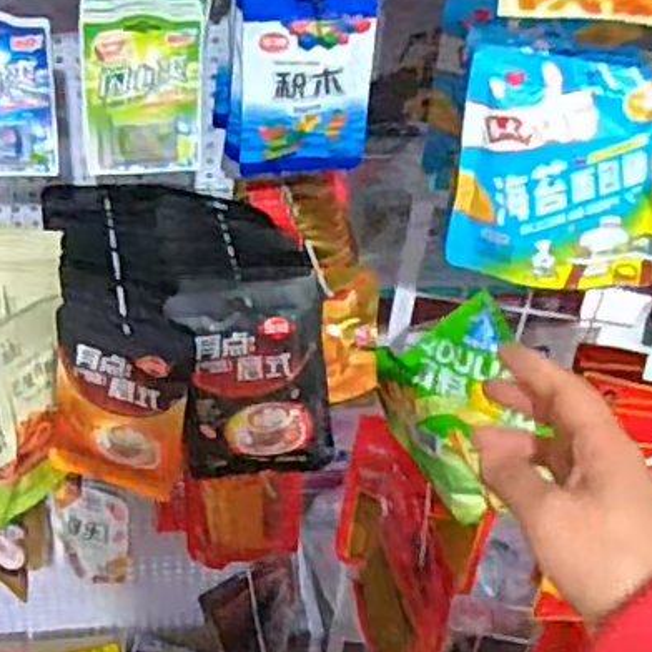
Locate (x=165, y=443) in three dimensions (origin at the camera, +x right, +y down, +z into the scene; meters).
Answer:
(-0.129, 0.094, 0.764)

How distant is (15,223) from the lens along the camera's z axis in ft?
2.779

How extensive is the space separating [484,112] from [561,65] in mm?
57

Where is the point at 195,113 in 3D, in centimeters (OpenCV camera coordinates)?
(-9.4, -15.0, 69.2)

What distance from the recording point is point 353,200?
1.401 meters

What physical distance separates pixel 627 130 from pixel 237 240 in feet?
1.011

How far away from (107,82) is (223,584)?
756 mm

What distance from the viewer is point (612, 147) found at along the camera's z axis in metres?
0.668

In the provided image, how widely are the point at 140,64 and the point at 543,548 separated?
1.415ft

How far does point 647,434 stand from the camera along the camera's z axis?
892mm

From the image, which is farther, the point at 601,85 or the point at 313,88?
the point at 313,88

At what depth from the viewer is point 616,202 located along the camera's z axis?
26.99 inches

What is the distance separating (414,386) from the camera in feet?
2.821

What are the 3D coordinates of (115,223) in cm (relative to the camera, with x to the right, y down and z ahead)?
(-17.9, -8.7, 81.5)

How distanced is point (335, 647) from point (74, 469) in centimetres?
67.6

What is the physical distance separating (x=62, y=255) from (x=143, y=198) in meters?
0.092

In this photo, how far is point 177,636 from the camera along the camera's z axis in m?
1.203

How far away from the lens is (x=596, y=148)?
668 mm

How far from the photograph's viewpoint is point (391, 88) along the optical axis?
1.307 meters
